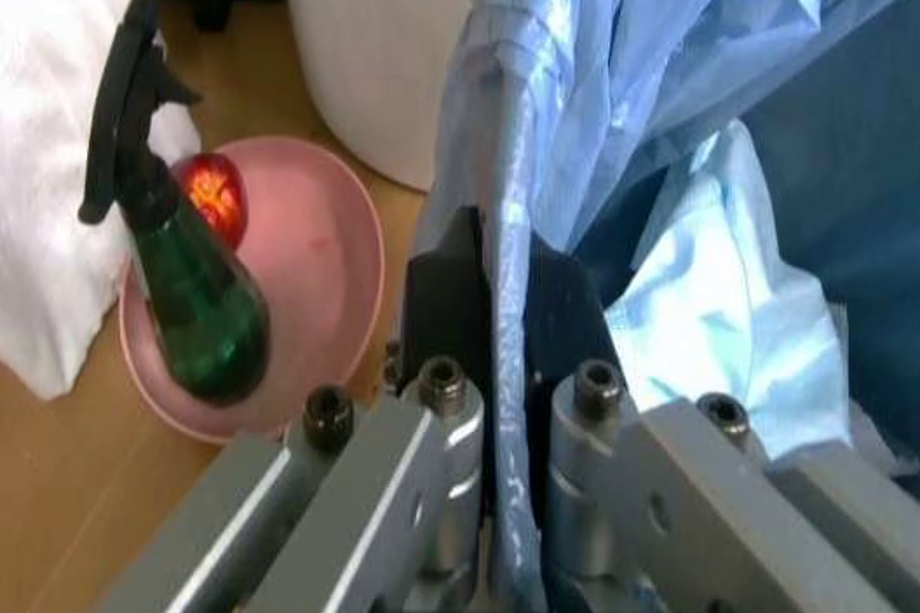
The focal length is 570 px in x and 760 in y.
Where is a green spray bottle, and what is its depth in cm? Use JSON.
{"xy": [206, 305], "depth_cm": 40.2}
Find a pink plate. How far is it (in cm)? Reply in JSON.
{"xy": [311, 246], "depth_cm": 53.0}
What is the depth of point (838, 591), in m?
0.06
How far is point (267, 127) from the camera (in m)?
0.59
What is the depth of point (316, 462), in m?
0.09
